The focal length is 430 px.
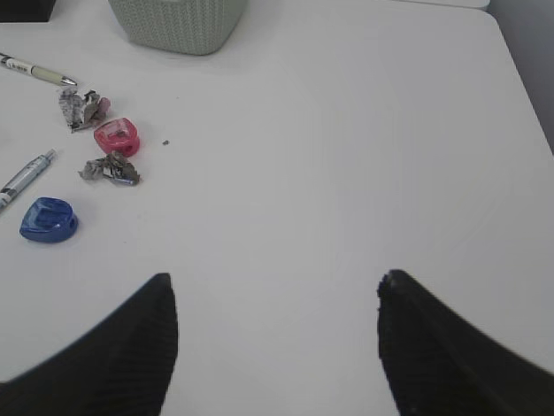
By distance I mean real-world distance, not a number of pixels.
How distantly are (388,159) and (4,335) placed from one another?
14.61 inches

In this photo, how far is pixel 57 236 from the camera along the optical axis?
0.37m

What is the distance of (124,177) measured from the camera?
1.339ft

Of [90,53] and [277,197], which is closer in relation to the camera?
[277,197]

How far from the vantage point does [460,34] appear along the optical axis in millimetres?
597

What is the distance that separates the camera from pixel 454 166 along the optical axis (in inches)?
17.82

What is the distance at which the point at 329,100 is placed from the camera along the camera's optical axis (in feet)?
1.65

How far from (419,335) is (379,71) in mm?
499

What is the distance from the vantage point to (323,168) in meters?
0.44

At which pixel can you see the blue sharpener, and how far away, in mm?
(49, 219), 367 mm

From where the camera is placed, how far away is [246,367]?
325 millimetres

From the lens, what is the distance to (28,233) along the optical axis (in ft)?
1.18

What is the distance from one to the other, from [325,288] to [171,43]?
0.35 metres

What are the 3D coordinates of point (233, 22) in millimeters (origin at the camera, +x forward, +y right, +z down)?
(536, -55, -231)

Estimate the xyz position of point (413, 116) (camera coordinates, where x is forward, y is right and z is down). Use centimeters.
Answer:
(49.4, 15.7, -10.5)

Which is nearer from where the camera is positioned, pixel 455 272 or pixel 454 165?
pixel 455 272

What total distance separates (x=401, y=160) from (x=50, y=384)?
425mm

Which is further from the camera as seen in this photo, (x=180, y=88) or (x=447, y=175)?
(x=180, y=88)
